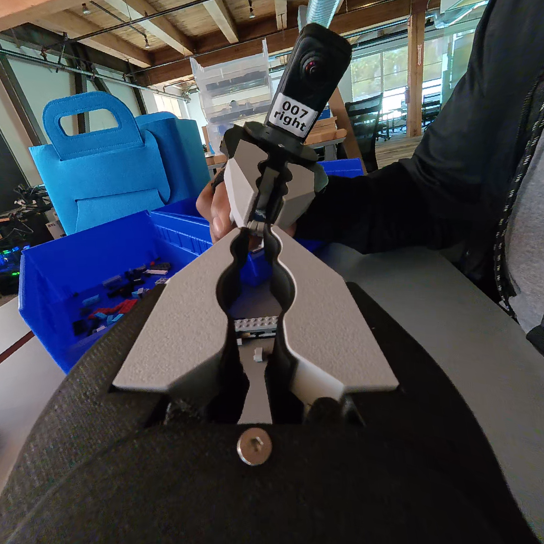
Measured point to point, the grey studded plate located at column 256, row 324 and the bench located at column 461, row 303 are 21.6 cm apart.
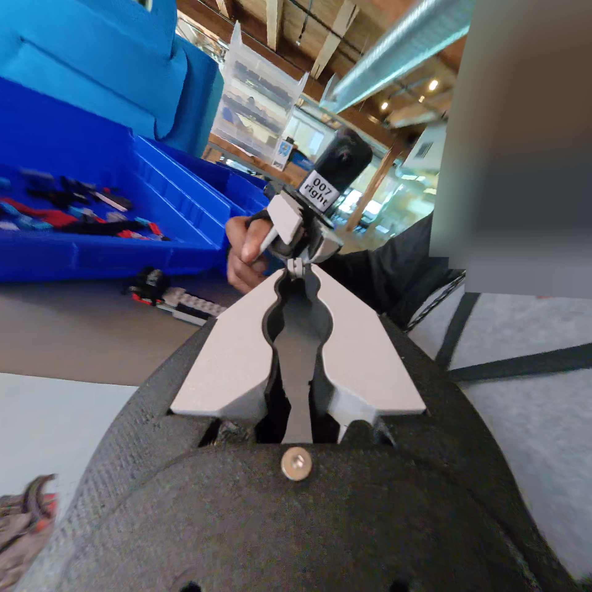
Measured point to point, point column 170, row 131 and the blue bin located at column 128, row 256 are 35.8 cm apart.
